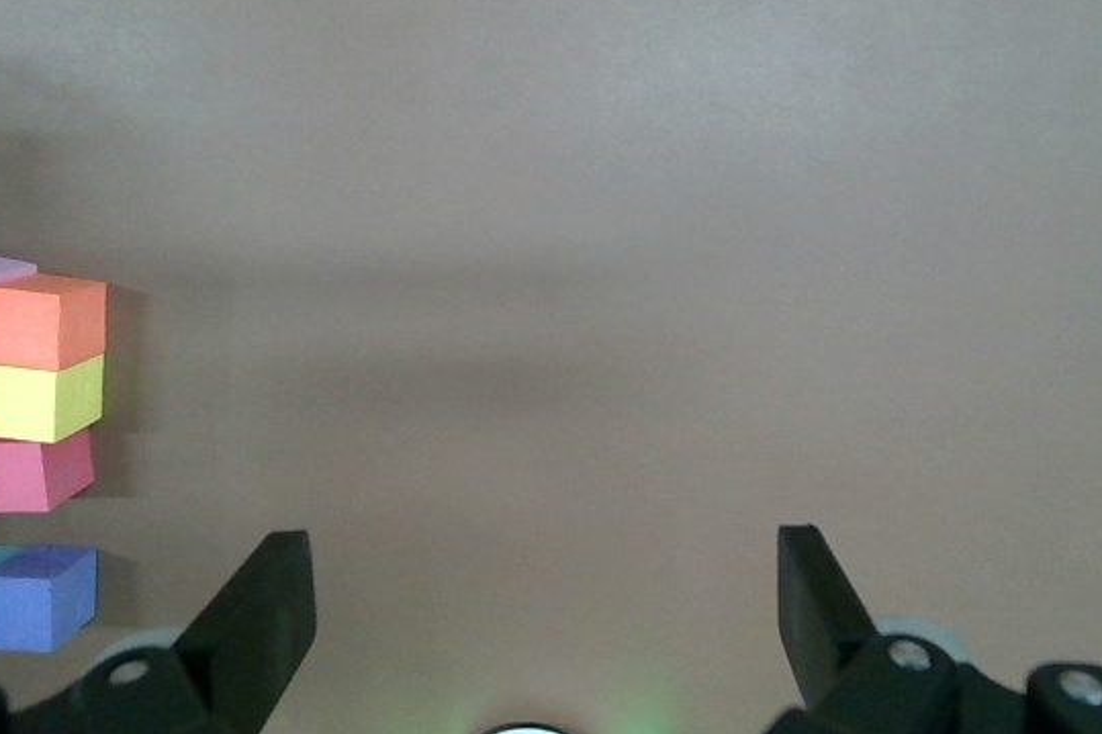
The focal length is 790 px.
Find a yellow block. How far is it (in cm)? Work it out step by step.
Position in the image: (29, 405)
Edges: (38, 371), (43, 442)
Size in the image = sqrt((43 - 38)^2 + (442 - 371)^2) = 71 px
Real size ≈ 5.8 cm
Distance = focal length * real size / size in the image = 790 * 5.8 / 71 = 64.5 cm
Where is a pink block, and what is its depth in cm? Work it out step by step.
Position in the image: (15, 477)
Edges: (28, 442), (33, 512)
Size in the image = sqrt((33 - 28)^2 + (512 - 442)^2) = 70 px
Real size ≈ 5.7 cm
Distance = focal length * real size / size in the image = 790 * 5.7 / 70 = 64.3 cm
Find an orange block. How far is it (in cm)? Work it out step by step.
Position in the image: (43, 317)
Edges: (44, 274), (44, 369)
Size in the image = 369 - 274 = 95 px
Real size ≈ 7.8 cm
Distance = focal length * real size / size in the image = 790 * 7.8 / 95 = 64.9 cm
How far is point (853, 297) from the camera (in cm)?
65.7
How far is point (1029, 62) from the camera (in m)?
0.627
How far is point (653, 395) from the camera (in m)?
0.672
